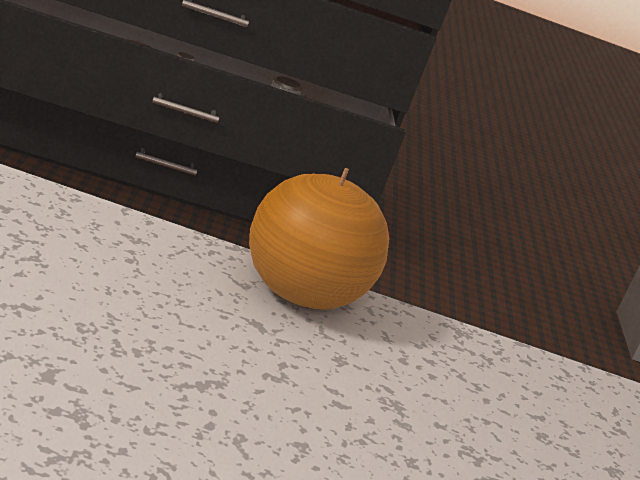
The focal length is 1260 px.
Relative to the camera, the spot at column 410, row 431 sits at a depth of sixty-five centimetres.
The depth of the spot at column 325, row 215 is sixty-nine centimetres.
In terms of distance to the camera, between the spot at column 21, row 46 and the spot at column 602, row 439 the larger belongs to the spot at column 21, row 46.
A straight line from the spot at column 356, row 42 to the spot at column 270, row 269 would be one hundred fifty centimetres long.
